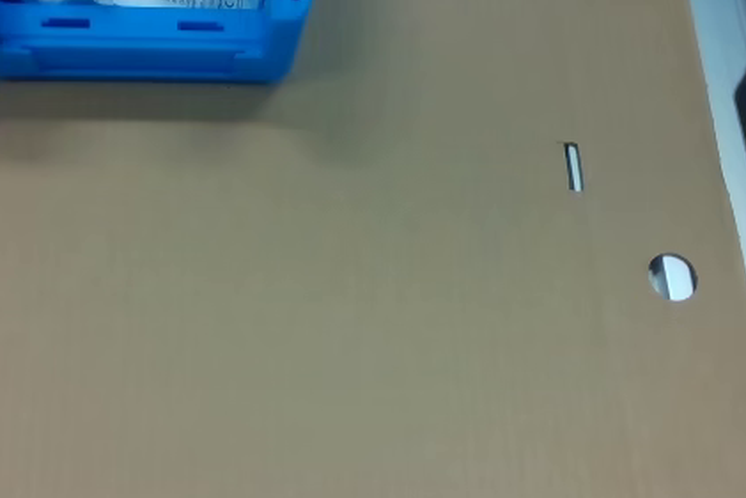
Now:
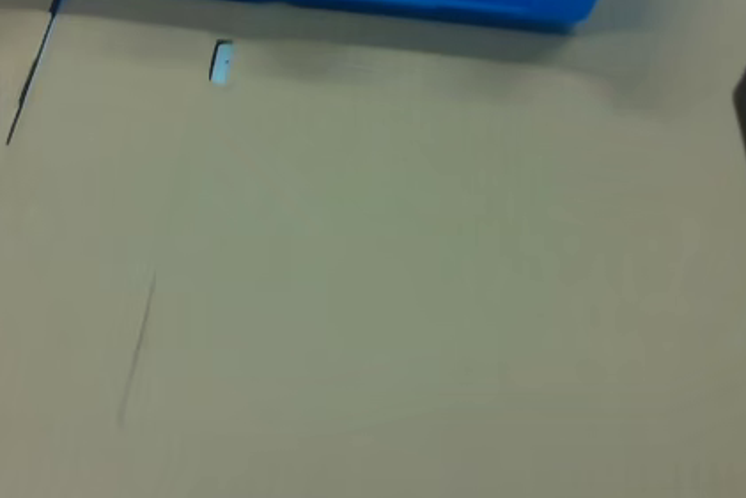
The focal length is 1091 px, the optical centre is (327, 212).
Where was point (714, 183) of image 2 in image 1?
[409, 229]
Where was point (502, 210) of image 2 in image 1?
[219, 284]
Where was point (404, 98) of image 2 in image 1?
[122, 175]
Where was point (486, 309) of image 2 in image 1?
[207, 390]
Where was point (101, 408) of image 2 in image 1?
out of view
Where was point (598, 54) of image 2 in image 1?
[303, 101]
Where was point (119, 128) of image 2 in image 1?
out of view
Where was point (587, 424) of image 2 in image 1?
[298, 489]
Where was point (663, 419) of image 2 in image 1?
[363, 473]
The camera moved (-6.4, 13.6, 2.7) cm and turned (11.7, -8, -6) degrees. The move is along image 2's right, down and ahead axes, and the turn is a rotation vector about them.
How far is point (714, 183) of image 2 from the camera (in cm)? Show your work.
Same point in image 1: (409, 229)
Lens distortion: small
Corrected for the turn = (409, 229) rotated by (-11.7, 8, 6) degrees = (555, 476)
Parallax in y = 476 - 183 = 293 px
Pixels from centre = 476 - 212 = 264 px
Depth = (focal length · move down - pixels from centre · move ahead) / parallax = (1091 · 13.6 - 264 · 2.7) / 293 = (14837.6 - 712.8) / 293 = 14124.8 / 293 = 48.2 cm
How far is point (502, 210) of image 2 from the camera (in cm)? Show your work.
Same point in image 1: (219, 284)
Lens distortion: small
Corrected for the turn = (219, 284) rotated by (-11.7, 8, 6) degrees = (352, 509)
Parallax in y = 509 - 210 = 299 px
Pixels from centre = 509 - 212 = 297 px
Depth = (focal length · move down - pixels from centre · move ahead) / parallax = (1091 · 13.6 - 297 · 2.7) / 299 = (14837.6 - 801.9) / 299 = 14035.7 / 299 = 46.9 cm
